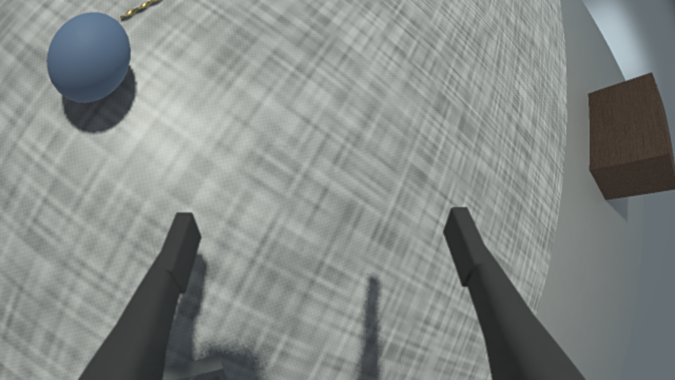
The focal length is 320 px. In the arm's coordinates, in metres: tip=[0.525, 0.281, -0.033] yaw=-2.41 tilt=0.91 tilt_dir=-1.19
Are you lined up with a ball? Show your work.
Ball: pixel (89, 57)
Going straight down, the gripper lands at: (276, 228)
Offset right in the image ≈ -0.090 m
Offset up in the image ≈ 0.060 m
Image right, in the arm's axes = (cos(yaw), sin(yaw)) = (cos(-2.41), sin(-2.41)) = (-0.744, -0.668)
Image up, in the arm's axes = (-sin(yaw), cos(yaw)) = (0.668, -0.744)
Move = offset right × image right + offset up × image up = -0.090 × (-0.744, -0.668) + 0.060 × (0.668, -0.744) = (0.107, 0.015) m
Target = tip + move = (0.525, 0.281) + (0.107, 0.015) = (0.632, 0.296) m
Distance to move = √(0.107² + 0.015²) = 0.108 m
Lined up (within 0.02 m)? 0.108 ≥ 0.02, so no
